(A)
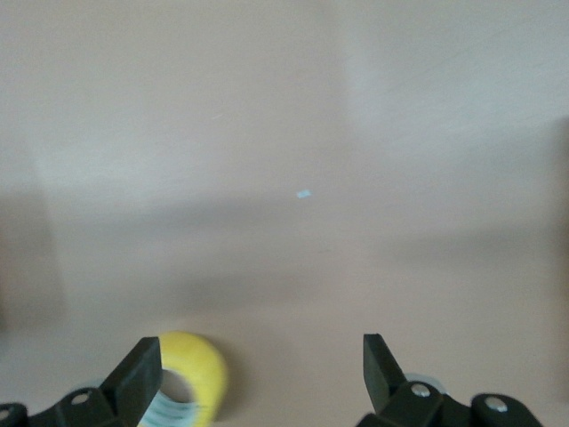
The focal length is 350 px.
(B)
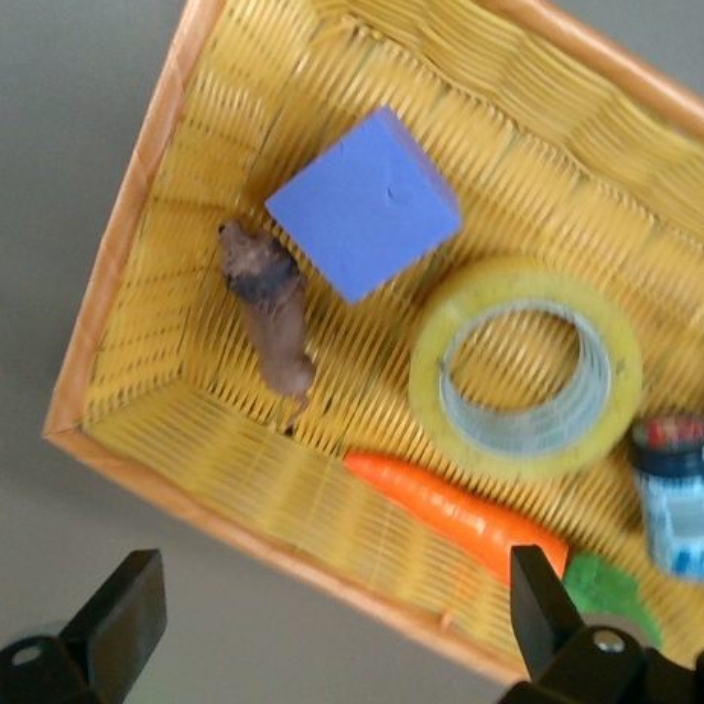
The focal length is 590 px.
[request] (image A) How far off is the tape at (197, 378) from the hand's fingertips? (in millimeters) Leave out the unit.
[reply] 235
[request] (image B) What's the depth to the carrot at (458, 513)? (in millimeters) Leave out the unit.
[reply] 342
